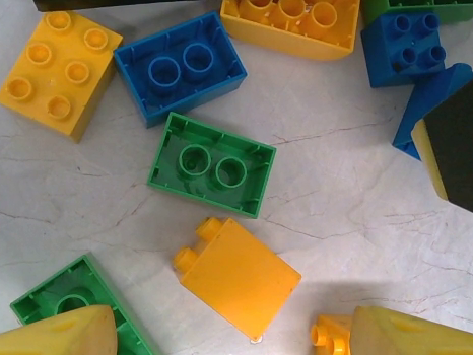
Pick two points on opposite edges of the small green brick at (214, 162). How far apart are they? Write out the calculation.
True size ≈ 3.2 cm
Edges: (202, 200), (224, 131)
Size in the image = sqrt((224 - 202)^2 + (200 - 131)^2) = 72 px
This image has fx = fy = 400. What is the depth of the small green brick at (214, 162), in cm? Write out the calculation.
Depth = focal length * true size / size in the image = 400 * 3.2 / 72 = 17.8 cm
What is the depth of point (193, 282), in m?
0.150
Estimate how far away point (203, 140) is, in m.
0.176
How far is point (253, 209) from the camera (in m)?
0.169
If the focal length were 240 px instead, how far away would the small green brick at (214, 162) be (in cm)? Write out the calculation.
Depth = focal length * true size / size in the image = 240 * 3.2 / 72 = 10.7 cm
